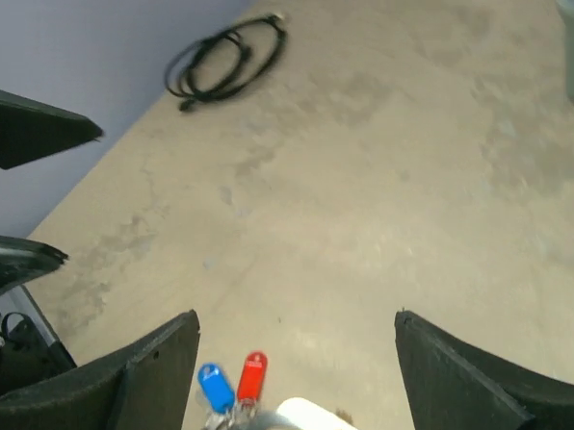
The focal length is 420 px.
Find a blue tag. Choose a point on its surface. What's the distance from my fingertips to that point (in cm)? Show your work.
Where the fingertips would meet: at (297, 310), depth ≈ 14.8 cm
Blue tag: at (217, 389), depth ≈ 37.9 cm
Forward = object depth - fingertip depth = 37.9 - 14.8 = 23.1 cm
Right of the fingertips ≈ -7.6 cm
Down from the fingertips ≈ 11.3 cm
Straight-line distance = √(forward² + right² + down²) = √(23.1² + (-7.6)² + 11.3²) = 26.8 cm
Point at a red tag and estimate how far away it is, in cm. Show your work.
Location: (253, 372)
Opposite edges: (247, 399), (259, 352)
Span in pixels = √((259 - 247)² + (399 - 352)²) = 49 px
Actual span ≈ 4.2 cm
Depth = focal length · actual span / span in pixels = 420 · 4.2 / 49 = 36.0 cm
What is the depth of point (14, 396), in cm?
7.5
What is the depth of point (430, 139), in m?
0.438
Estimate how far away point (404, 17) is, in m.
0.561
